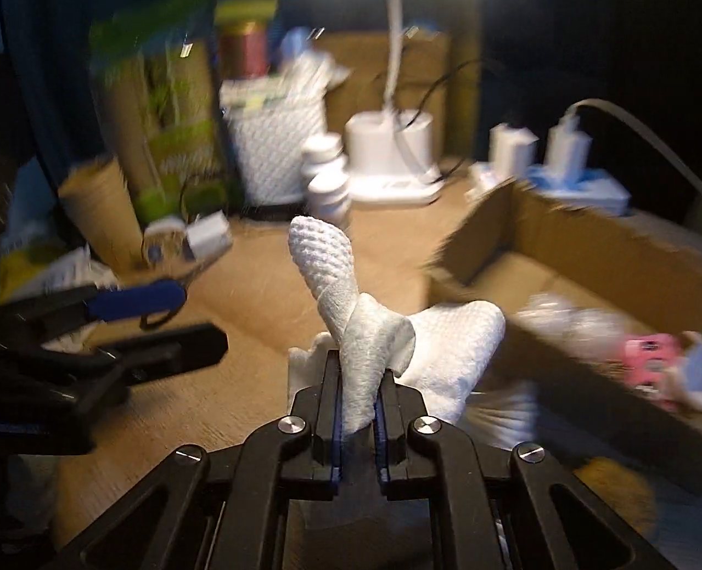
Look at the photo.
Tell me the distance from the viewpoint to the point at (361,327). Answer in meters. The camera is 0.105 meters from the point at (361,327).
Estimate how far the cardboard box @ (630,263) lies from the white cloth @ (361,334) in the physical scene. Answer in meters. About 0.228 meters.
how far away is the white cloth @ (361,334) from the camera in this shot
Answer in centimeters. Looks like 10.2 centimeters.
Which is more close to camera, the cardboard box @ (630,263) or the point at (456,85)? The cardboard box @ (630,263) sits closer.
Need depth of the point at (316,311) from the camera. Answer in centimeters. Looks like 25.5 centimeters.
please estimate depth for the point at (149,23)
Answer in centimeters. Around 21.9 centimeters.
